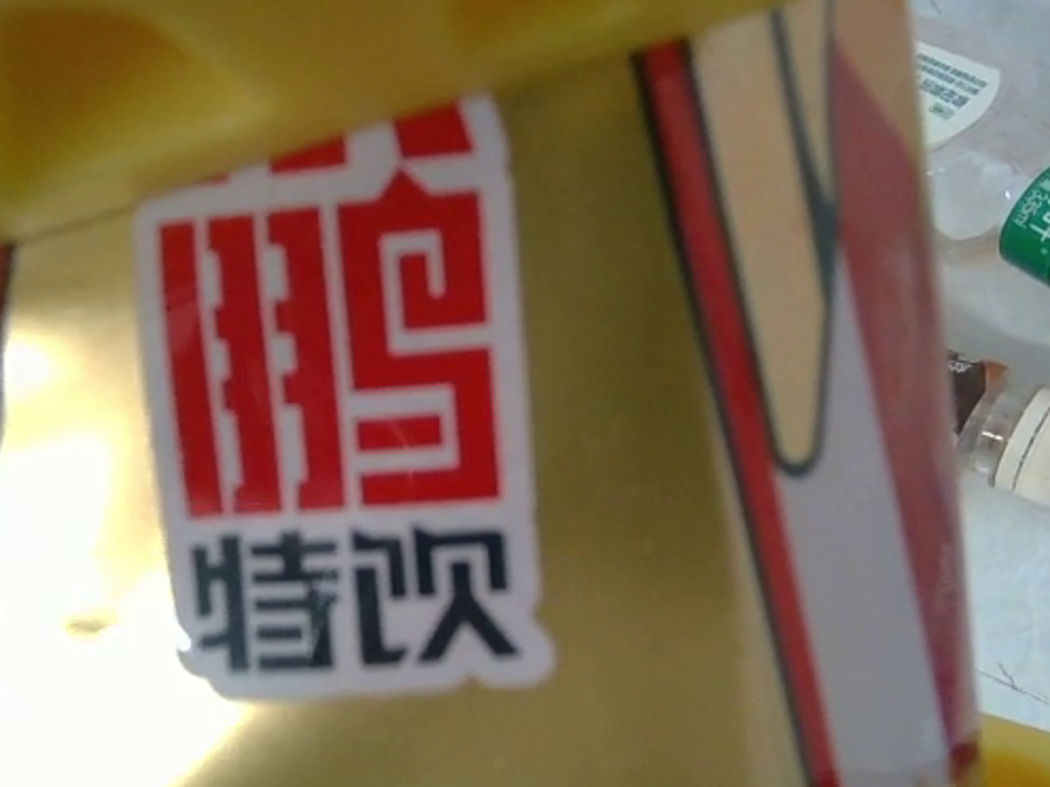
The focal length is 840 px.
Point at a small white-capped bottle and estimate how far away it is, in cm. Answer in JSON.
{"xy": [1036, 440], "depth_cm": 23.1}
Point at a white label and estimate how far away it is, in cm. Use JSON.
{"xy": [959, 88], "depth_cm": 26.0}
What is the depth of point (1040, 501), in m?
0.238
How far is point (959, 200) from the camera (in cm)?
26.4
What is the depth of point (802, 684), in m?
0.052
